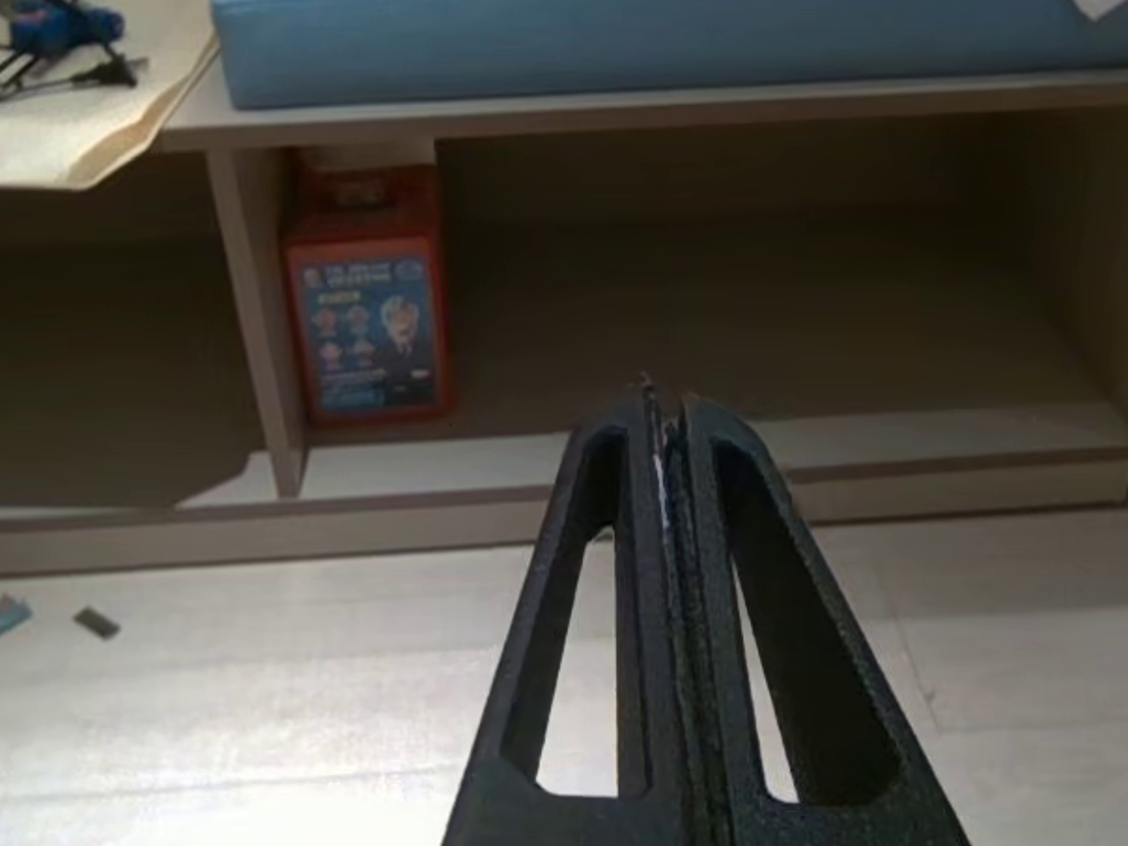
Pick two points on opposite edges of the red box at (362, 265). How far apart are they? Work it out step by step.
Real size ~ 22.8 cm
Edge pixels: (357, 173), (373, 421)
Size in the image = sqrt((373 - 357)**2 + (421 - 173)**2) = 249 px
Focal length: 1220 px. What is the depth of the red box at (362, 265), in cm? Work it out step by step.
Distance from the camera = focal length * real size / size in the image = 1220 * 22.8 / 249 = 111.7 cm
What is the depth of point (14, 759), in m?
0.95
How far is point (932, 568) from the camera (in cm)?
110.7
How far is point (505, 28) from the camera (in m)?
0.85
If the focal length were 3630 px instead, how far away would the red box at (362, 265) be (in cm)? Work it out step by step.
Distance from the camera = focal length * real size / size in the image = 3630 * 22.8 / 249 = 332.4 cm
